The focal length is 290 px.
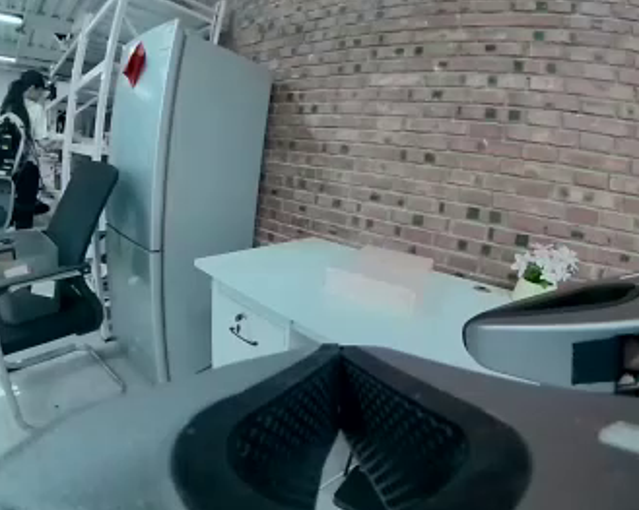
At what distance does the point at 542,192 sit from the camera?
773 mm

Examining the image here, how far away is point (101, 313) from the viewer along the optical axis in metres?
0.994

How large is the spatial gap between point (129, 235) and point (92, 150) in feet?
1.938

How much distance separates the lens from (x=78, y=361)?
123.1 cm

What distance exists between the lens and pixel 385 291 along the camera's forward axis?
0.694m

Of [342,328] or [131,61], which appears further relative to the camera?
[131,61]

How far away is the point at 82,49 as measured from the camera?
56.18 inches

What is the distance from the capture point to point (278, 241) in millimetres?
1439

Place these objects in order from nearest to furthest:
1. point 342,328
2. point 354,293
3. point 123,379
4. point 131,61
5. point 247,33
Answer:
point 342,328, point 354,293, point 131,61, point 123,379, point 247,33

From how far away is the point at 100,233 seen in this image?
51.53 inches

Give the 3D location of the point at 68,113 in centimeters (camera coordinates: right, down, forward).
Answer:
(-181.4, -93.2, 157.4)

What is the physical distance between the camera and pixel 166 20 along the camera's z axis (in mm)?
1263

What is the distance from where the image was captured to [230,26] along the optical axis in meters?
1.414

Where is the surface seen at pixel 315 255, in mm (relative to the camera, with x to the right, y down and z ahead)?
(-14, 1, 1066)

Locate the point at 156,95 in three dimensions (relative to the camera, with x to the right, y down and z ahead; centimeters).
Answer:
(-57.9, -53.5, 85.2)

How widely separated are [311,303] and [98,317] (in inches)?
33.92

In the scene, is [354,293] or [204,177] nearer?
[354,293]

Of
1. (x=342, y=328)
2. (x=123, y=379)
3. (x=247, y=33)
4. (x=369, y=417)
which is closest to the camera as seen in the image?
(x=369, y=417)

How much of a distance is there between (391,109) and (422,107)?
4.84 inches

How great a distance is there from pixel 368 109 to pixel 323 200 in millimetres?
429

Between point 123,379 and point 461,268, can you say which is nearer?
point 461,268

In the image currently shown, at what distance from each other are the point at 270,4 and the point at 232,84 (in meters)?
0.671

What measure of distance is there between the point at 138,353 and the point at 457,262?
1.430 meters
